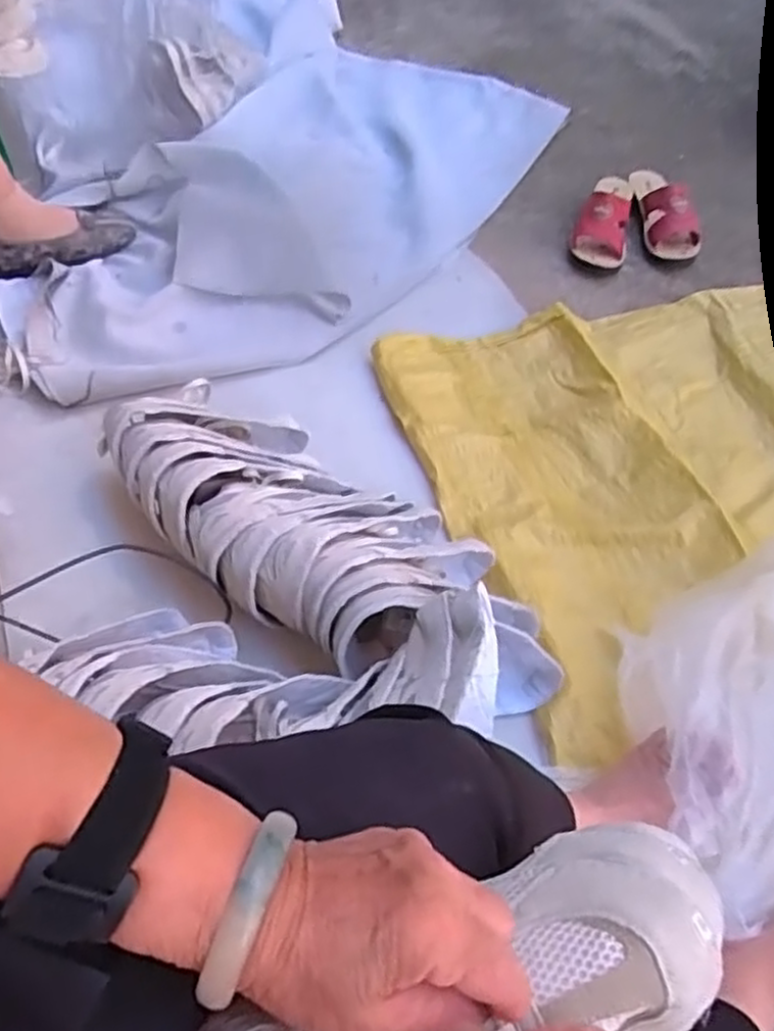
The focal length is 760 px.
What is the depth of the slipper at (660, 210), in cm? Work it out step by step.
Edge pixels: (652, 170), (674, 262)
Actual span across the view: about 15.4 cm
Apparent span = sqrt((674 - 652)^2 + (262 - 170)^2) = 95 px
Distance = focal length * actual span / apparent span = 760 * 15.4 / 95 = 123.2 cm
